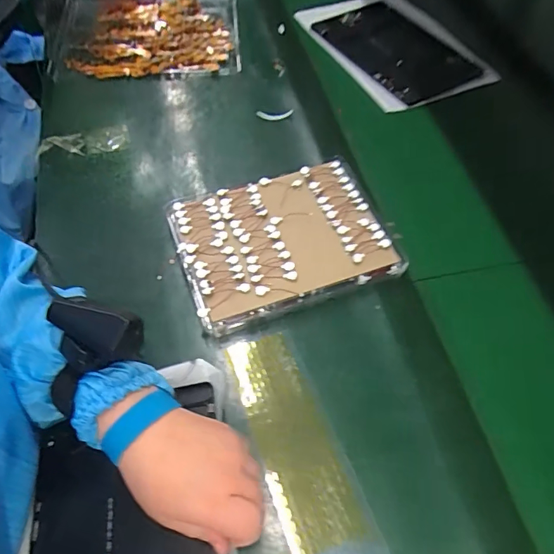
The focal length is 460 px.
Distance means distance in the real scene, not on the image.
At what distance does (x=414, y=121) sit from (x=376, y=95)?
0.276 ft

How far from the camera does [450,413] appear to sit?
0.395 m

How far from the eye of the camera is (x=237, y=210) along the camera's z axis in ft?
1.656

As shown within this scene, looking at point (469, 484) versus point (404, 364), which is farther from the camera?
point (404, 364)

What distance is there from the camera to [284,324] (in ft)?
1.482

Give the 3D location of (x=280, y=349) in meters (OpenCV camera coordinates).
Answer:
(0.003, 0.071, 0.441)

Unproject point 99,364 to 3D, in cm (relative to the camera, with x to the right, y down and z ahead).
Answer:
(-12.7, 6.2, 31.9)

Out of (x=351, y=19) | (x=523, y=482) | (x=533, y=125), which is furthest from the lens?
(x=351, y=19)

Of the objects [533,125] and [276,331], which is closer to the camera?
[276,331]

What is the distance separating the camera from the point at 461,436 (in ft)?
1.253

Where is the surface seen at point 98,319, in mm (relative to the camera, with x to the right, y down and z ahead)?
(-124, 29, 312)

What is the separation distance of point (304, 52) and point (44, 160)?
44.7cm

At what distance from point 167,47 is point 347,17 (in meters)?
0.303

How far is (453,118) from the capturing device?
0.715m

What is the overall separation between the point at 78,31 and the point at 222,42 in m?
0.234

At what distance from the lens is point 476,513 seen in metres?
0.351

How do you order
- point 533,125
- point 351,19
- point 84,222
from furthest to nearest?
point 351,19
point 533,125
point 84,222

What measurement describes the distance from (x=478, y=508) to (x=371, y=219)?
0.949ft

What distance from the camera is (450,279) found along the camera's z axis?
507 millimetres

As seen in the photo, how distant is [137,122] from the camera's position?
58.8cm

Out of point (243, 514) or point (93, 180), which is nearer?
point (243, 514)

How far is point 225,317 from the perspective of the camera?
43.5 centimetres

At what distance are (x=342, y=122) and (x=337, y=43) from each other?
0.213 m
